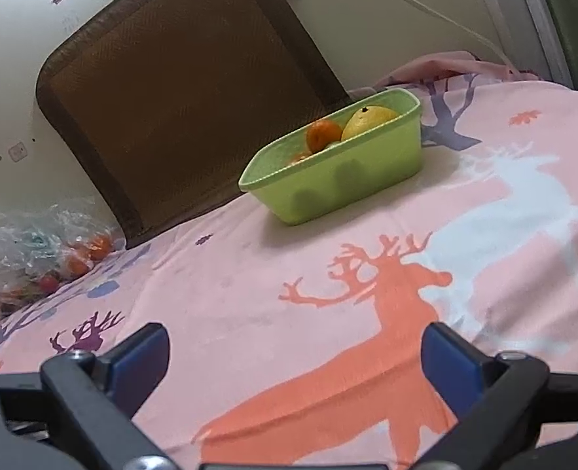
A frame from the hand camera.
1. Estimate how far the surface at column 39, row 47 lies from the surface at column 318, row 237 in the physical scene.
55.8 cm
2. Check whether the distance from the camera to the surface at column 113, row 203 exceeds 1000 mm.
no
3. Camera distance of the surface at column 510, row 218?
26.8 cm
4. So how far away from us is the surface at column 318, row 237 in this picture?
38.3 cm
